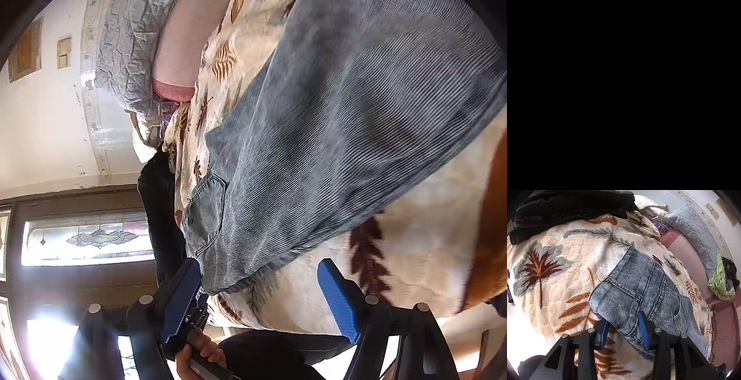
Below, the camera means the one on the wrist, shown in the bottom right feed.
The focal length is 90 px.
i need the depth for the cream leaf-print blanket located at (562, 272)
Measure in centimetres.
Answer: 12.0
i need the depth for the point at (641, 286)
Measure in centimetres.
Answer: 14.4
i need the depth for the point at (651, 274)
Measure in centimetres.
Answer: 16.9
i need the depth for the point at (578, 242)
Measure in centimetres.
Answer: 16.0
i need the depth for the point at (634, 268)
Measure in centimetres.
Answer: 15.9
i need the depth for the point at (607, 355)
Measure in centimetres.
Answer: 10.5
